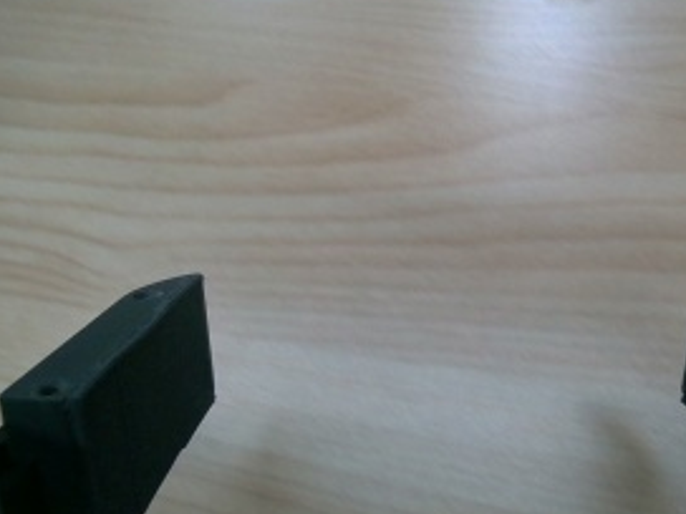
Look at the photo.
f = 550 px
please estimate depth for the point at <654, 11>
It's roughly 180 mm from the lens.

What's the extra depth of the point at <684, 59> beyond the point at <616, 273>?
Estimated 39 mm.

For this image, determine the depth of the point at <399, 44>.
Looks like 183 mm.

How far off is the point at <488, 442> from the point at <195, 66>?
149 mm

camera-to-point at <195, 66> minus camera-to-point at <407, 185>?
38 mm, approximately.

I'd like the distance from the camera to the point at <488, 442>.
Maybe 109 mm.

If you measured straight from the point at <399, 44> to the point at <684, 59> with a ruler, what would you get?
Looks like 92 mm.

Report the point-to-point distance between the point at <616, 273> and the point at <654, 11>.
Around 112 mm.

